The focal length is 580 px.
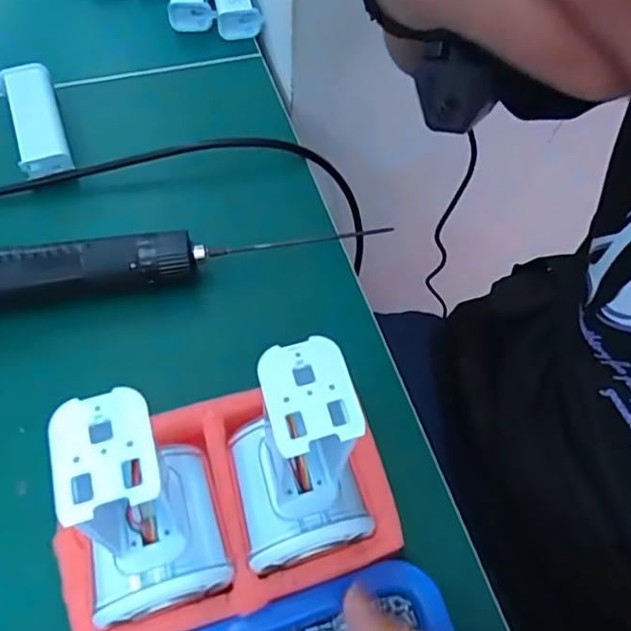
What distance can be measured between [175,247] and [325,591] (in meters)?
0.204

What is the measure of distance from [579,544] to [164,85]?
1.660 ft

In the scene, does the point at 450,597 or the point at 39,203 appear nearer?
the point at 450,597

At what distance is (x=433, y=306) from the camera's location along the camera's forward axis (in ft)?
2.013

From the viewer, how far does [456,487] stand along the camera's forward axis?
0.387 m

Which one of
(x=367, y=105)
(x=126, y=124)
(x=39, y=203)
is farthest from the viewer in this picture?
(x=126, y=124)

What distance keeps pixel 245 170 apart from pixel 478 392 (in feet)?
0.778

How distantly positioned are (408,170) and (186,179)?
0.216 m

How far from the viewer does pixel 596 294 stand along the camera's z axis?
0.320 metres

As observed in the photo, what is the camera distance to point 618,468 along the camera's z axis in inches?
14.08

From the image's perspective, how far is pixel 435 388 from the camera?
1.434 feet

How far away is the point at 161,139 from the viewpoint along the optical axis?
603 millimetres

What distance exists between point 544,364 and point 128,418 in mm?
312

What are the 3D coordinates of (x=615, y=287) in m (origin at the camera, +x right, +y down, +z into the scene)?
(0.159, -0.016, 0.308)

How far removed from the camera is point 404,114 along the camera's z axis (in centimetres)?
49.0

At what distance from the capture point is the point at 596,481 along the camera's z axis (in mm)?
361

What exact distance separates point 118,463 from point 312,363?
5.9cm

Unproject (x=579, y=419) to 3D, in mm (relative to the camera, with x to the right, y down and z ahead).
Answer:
(165, 63, 374)

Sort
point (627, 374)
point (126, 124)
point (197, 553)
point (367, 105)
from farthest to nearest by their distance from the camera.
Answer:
point (126, 124), point (367, 105), point (627, 374), point (197, 553)

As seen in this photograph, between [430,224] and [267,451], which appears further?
[430,224]

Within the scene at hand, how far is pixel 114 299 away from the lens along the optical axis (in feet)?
1.217

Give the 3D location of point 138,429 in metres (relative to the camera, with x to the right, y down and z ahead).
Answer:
(-0.049, 0.031, 0.167)
